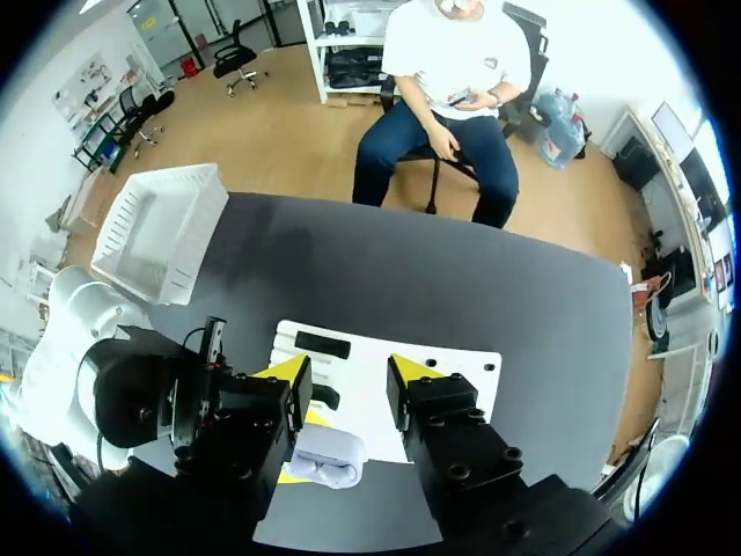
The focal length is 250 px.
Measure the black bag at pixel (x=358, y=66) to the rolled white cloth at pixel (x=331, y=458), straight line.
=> Best guess: 1.921 m.
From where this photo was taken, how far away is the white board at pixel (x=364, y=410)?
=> Around 0.262 m.
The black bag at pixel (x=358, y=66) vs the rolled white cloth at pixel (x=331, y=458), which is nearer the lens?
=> the rolled white cloth
